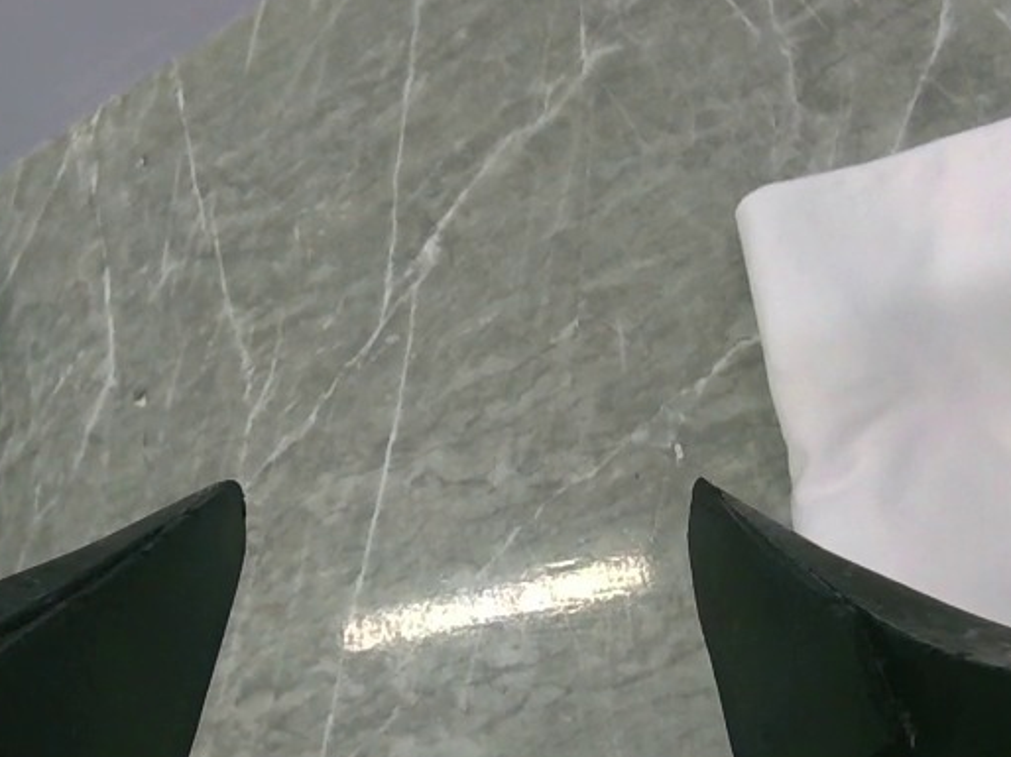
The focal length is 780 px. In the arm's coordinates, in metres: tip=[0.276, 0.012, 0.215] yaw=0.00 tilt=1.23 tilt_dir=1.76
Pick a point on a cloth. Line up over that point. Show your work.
Cloth: pixel (927, 280)
Going straight down, the gripper lands at: (714, 583)
Error right in the image ≈ 0.095 m
Error up in the image ≈ 0.105 m
Image right, in the arm's axes = (cos(yaw), sin(yaw)) = (cos(0.00), sin(0.00)) = (1.000, 0.000)
Image up, in the arm's axes = (-sin(yaw), cos(yaw)) = (0.000, 1.000)
Move = error right × image right + error up × image up = 0.095 × (1.000, 0.000) + 0.105 × (0.000, 1.000) = (0.095, 0.105) m
Goal = tip + move = (0.276, 0.012) + (0.095, 0.105) = (0.371, 0.117) m
Distance to move = √(0.095² + 0.105²) = 0.142 m
Lined up to begin with (within 0.02 m)? 0.142 ≥ 0.02, so no
